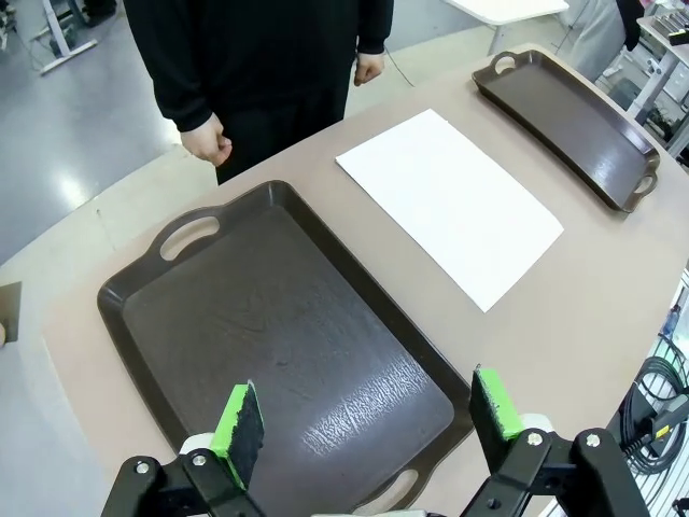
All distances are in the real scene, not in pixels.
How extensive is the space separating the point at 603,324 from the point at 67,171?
216.1 centimetres

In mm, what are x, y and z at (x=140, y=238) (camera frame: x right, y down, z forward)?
(-270, -34, 465)

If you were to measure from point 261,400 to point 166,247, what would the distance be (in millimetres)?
220

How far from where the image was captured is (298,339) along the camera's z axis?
0.431m

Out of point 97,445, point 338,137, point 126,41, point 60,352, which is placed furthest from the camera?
point 126,41

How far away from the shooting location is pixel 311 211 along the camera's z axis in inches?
18.75

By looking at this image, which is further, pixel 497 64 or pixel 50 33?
pixel 50 33

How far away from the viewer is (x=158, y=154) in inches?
63.89

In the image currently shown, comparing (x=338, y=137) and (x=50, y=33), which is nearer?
(x=338, y=137)

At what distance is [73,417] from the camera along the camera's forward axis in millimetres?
1127

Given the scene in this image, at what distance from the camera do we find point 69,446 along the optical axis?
108.1cm

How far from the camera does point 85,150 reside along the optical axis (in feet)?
5.336

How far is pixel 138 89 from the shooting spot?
182.0cm

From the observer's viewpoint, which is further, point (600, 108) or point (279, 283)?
point (600, 108)

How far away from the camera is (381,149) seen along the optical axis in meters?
0.560

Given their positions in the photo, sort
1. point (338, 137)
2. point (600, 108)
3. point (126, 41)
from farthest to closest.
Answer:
point (126, 41) > point (600, 108) > point (338, 137)

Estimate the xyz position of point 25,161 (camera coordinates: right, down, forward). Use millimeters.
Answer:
(-1787, -580, 1587)

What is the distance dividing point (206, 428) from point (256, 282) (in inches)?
7.09

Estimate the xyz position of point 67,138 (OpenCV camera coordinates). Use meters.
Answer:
(-1.516, -0.690, 1.661)

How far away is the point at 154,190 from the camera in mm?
1539

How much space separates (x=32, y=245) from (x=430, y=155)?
1.794 meters

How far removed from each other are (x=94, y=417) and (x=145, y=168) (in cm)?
149.2

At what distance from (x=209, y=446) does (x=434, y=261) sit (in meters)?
0.427
